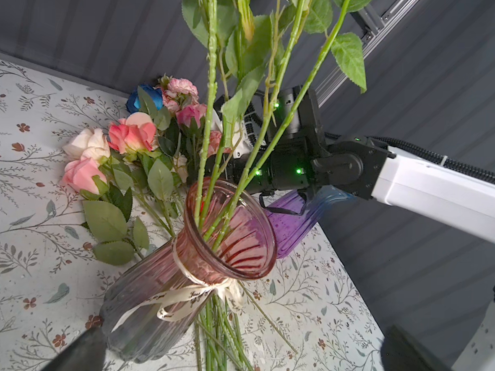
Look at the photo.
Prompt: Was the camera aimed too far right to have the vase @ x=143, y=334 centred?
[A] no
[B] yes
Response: [B] yes

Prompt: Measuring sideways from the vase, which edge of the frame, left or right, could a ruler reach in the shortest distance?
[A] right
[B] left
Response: [B] left

